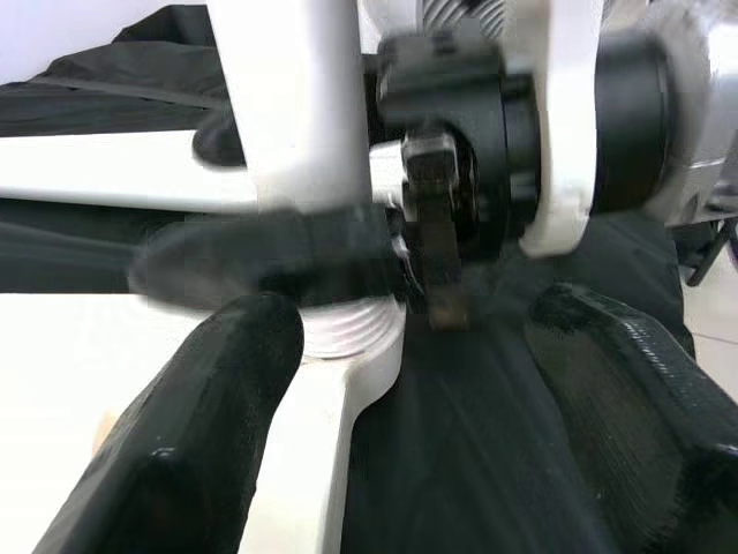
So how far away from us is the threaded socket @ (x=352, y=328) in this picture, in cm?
17.4 centimetres

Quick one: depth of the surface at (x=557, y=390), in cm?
8.7 centimetres

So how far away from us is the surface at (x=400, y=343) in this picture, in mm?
196 millimetres

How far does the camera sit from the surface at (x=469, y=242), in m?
0.115 metres

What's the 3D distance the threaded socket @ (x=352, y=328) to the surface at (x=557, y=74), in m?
0.110 metres

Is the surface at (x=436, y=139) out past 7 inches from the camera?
no

